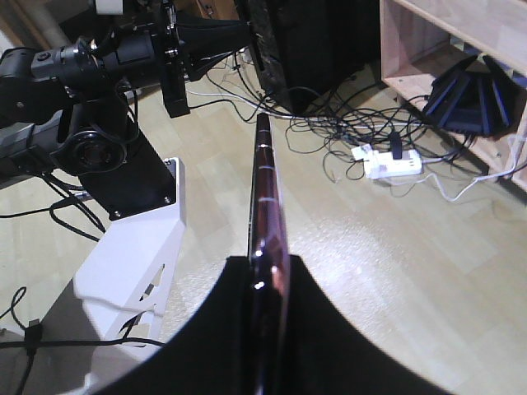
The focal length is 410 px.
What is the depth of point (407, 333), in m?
1.082
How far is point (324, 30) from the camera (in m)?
1.512
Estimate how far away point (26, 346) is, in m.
0.495
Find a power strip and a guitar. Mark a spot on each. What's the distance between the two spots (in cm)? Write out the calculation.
Power strip: at (395, 163), depth ~ 139.7 cm
Guitar: at (265, 182), depth ~ 13.8 cm
Gap in the image plane ~ 45.2 cm
Depth gap = 139.7 - 13.8 = 125.9 cm
Total distance = sqrt(gap in the image plane**2 + depth gap**2) = sqrt(45.2**2 + 125.9**2) = 133.8 cm
